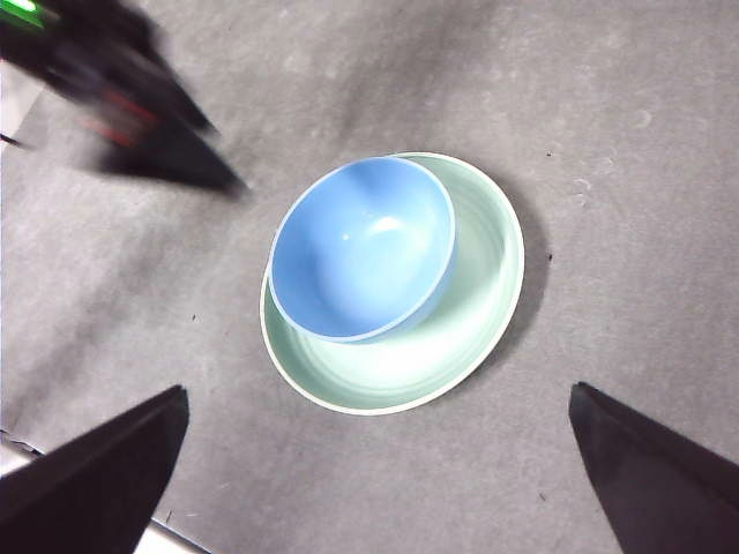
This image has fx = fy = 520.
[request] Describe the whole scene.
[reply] An empty blue bowl sits tilted on a pale green plate, on a grey surface. Dark gripper fingers show at the bottom corners. A blurry dark device with a green light reaches in from the top left.
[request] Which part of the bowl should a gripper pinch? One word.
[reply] Rim
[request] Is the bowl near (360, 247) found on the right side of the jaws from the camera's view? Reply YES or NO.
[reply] NO
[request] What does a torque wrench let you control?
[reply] How tightly a bolt is fastened
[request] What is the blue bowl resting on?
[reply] The blue bowl is resting on a pale green plate.
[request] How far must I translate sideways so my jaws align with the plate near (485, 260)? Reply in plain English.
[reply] Estimate: 7.5cm right.
